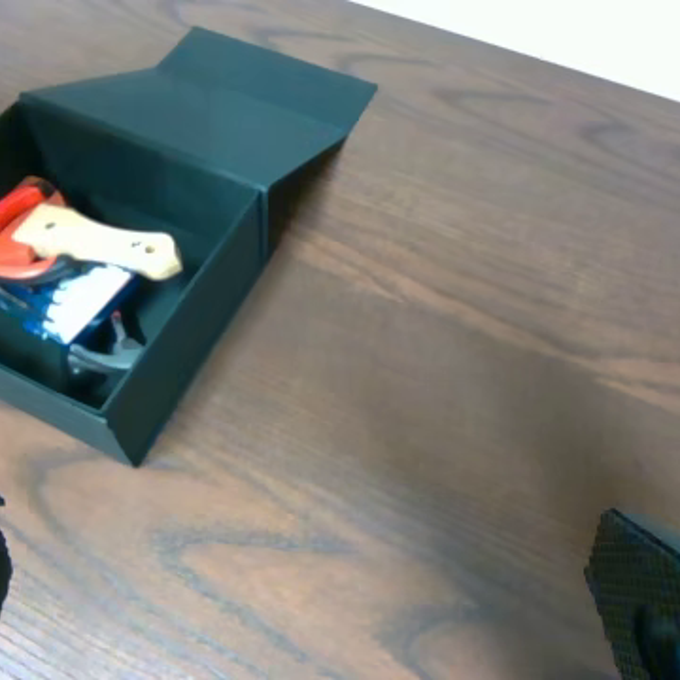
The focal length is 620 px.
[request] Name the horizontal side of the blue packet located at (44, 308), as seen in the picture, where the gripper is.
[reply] right
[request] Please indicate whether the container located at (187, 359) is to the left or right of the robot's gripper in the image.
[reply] left
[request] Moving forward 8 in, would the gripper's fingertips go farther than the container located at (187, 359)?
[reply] no
